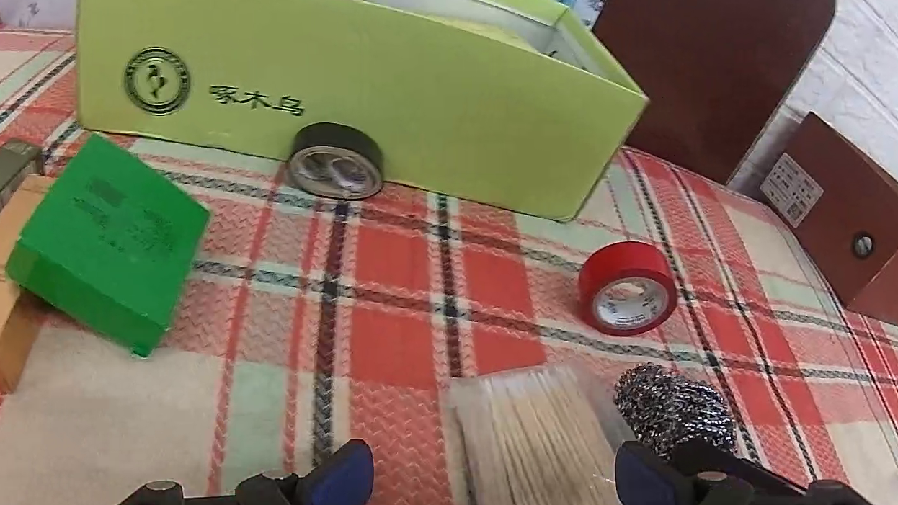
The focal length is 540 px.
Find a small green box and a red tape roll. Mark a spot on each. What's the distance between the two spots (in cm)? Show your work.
Small green box: pixel (106, 247), depth ≈ 13.4 cm
Red tape roll: pixel (618, 309), depth ≈ 25.0 cm
Difference across the image ≈ 18.1 cm
Depth difference = 25.0 - 13.4 = 11.6 cm
Straight-line distance = √(difference across the image² + depth difference²) = √(18.1² + 11.6²) = 21.5 cm
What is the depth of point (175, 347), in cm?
15.7
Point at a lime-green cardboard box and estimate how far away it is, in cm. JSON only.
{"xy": [198, 58], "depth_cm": 18.8}
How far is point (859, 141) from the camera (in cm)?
49.6
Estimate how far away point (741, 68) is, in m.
0.40
